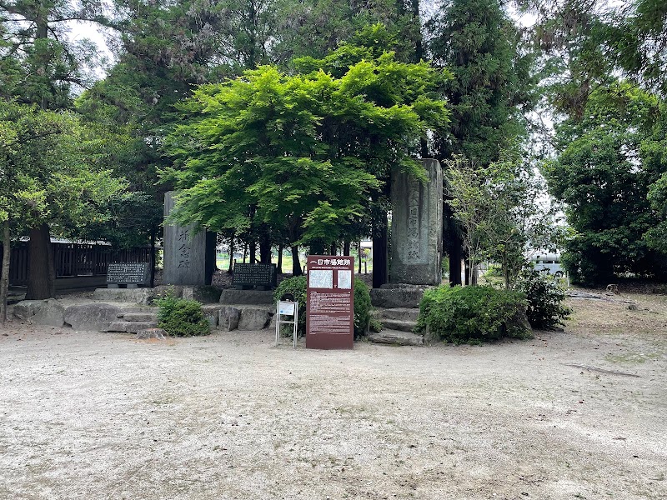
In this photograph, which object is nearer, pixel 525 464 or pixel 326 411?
pixel 525 464

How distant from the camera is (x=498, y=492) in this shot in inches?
123

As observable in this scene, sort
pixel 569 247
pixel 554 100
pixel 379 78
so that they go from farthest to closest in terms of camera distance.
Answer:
pixel 569 247
pixel 379 78
pixel 554 100

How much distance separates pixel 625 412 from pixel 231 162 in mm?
8842

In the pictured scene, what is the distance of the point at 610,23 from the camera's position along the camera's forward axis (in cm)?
600

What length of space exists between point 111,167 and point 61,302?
182 inches

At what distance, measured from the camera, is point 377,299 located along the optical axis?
11.7 metres

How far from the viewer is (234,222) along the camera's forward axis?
10344mm

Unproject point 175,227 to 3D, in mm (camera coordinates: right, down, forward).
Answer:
(-4426, -642, 13398)

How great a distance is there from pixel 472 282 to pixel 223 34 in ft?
37.5

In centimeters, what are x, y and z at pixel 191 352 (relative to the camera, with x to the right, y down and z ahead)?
(-247, 179, 830)

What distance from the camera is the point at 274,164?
994 cm

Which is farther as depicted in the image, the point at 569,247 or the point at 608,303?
the point at 569,247

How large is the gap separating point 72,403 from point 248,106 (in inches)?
280

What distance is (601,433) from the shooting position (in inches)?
167

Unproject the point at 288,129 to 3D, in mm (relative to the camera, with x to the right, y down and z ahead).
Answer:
(-992, -2678, 10633)

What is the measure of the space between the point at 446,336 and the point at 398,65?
609 centimetres

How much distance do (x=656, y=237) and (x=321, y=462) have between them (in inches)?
710

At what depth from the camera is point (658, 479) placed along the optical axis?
3.33 metres

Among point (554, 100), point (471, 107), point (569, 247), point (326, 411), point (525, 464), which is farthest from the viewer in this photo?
point (569, 247)

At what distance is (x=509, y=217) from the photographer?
10.2 m

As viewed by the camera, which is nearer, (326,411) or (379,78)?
(326,411)

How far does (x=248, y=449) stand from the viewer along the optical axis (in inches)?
150
